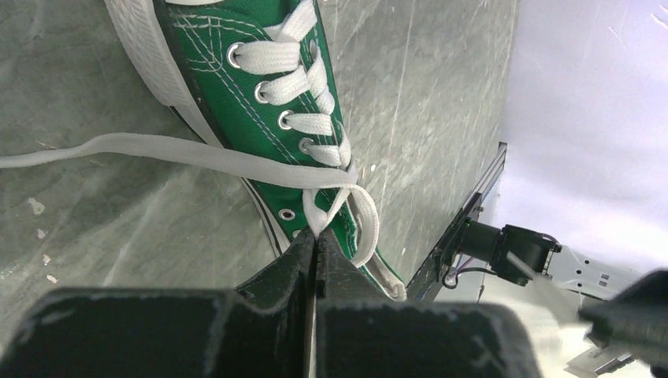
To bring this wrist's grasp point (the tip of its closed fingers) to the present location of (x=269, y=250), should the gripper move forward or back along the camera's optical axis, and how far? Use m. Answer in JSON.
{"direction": "forward", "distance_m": 0.078}

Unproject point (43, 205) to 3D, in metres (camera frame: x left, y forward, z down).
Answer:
(0.106, 0.123, 0.005)

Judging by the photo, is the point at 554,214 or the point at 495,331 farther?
the point at 554,214

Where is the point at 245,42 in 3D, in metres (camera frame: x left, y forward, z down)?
(0.031, 0.121, -0.053)

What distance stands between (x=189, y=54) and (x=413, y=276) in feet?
1.440

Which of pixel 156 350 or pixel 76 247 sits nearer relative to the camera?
pixel 156 350

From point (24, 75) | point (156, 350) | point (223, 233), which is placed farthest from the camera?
point (223, 233)

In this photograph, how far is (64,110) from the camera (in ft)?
0.397

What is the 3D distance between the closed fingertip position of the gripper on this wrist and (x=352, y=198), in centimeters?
2.2

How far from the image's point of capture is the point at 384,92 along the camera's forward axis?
29.2 centimetres

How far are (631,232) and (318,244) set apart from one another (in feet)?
2.846

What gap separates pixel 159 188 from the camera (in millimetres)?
157

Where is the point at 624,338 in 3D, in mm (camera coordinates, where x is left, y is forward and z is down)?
(-120, 139, 61)

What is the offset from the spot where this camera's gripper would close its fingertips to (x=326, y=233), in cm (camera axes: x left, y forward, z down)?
(-0.3, -1.7, -0.1)

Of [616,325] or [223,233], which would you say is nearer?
[616,325]

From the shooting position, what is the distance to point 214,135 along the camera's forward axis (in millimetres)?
144

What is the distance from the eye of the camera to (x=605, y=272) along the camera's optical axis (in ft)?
1.532

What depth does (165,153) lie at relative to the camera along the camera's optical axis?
0.445ft

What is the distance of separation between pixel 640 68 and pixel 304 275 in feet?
2.444

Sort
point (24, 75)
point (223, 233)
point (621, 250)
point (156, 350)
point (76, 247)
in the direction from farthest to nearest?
point (621, 250) → point (223, 233) → point (76, 247) → point (24, 75) → point (156, 350)

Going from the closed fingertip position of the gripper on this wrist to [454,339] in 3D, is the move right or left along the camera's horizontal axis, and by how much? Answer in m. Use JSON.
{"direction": "right", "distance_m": 0.017}

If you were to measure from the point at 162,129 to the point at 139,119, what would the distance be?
11mm

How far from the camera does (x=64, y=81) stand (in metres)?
0.119

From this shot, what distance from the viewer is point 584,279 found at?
1.549 feet

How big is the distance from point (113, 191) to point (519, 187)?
85.7cm

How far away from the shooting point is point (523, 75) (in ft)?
2.222

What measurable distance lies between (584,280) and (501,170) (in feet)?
1.207
